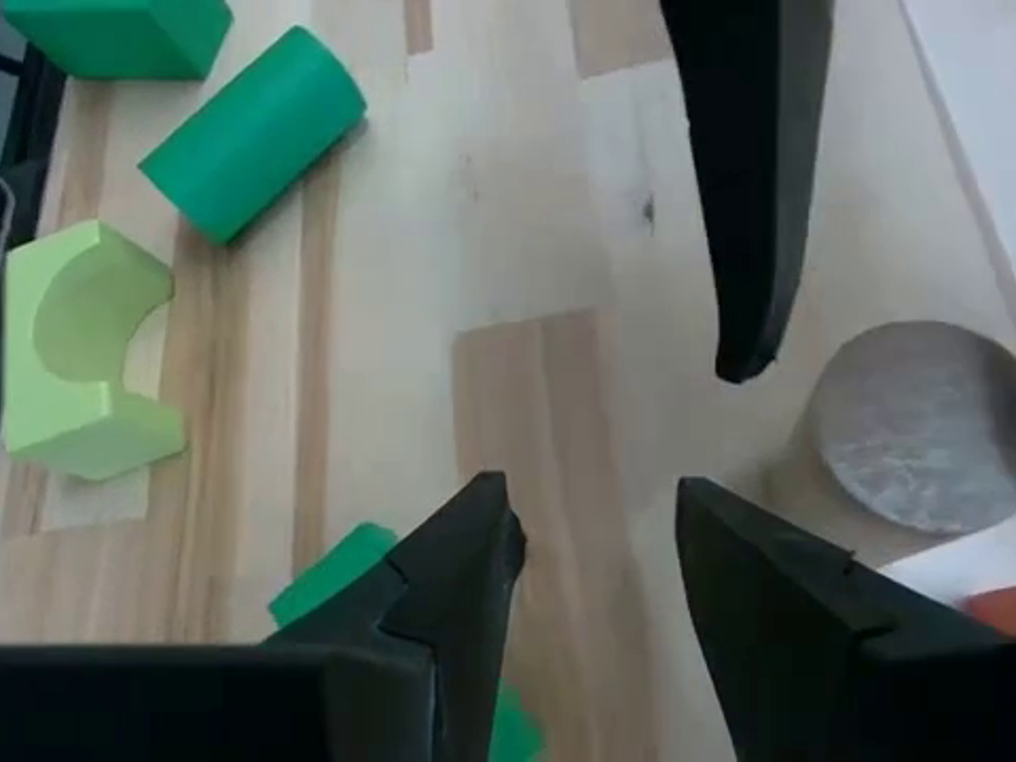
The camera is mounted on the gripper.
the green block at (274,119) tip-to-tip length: 0.06m
